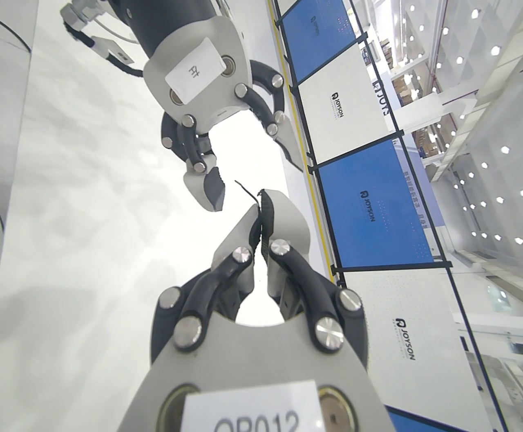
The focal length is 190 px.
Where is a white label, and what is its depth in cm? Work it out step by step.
Pixel: (202, 65)
Edge pixels: (174, 91), (218, 51)
Size in pixels = sqrt((218 - 174)**2 + (91 - 51)**2) = 59 px
Real size ~ 3.9 cm
Distance = focal length * real size / size in pixels = 190 * 3.9 / 59 = 12.6 cm
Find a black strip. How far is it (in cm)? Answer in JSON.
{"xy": [362, 38], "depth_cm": 221.8}
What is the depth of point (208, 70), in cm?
12.1
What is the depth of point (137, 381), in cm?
21.8
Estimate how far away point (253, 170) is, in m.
0.519
